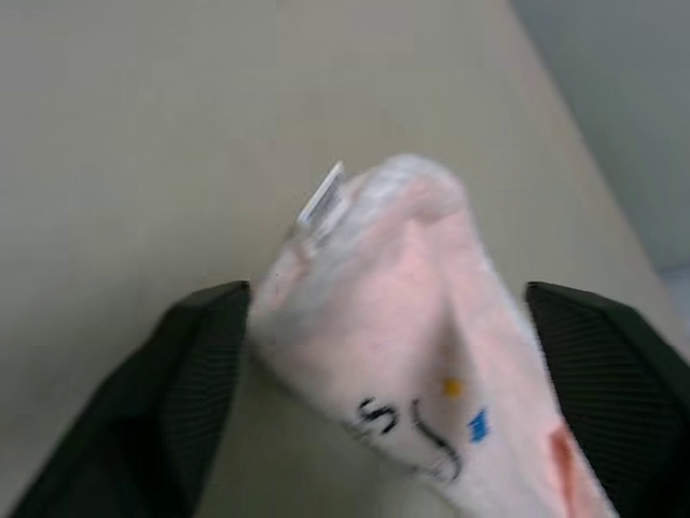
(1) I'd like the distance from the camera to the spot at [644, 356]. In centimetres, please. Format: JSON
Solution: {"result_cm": 6.5}
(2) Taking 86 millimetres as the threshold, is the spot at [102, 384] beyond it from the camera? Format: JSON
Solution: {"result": false}
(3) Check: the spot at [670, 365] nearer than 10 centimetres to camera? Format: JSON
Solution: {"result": true}
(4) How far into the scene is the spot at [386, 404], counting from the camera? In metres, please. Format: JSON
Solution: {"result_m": 0.108}
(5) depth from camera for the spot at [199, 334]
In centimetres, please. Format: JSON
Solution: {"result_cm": 7.0}
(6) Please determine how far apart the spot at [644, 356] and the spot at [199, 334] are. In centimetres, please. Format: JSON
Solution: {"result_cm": 7.0}
